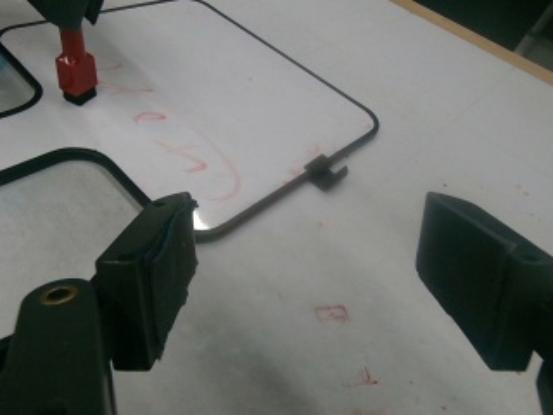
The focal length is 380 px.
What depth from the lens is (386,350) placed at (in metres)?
0.15

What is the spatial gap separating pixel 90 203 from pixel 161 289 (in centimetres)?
11.2

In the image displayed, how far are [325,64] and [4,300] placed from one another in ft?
0.82

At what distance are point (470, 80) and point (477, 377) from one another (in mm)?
265

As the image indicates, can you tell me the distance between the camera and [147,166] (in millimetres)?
185

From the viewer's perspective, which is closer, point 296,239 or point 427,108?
point 296,239

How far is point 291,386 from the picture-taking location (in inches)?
5.31

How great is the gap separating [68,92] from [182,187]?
0.08 m

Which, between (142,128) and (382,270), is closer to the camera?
(382,270)

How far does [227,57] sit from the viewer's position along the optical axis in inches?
10.39

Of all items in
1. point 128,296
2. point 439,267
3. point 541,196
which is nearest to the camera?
point 128,296

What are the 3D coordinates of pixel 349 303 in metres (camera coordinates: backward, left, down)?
(-0.161, -0.032, 0.041)

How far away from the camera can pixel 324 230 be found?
0.605 feet

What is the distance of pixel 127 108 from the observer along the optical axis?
20.9 cm

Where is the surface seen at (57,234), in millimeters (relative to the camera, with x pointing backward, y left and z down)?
(-155, 90, 11)

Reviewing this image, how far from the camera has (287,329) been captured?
148mm

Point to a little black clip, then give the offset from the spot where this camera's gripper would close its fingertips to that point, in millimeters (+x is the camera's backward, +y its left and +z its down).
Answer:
(327, 173), offset (-97, -19, -25)

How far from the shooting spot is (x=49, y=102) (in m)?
0.20
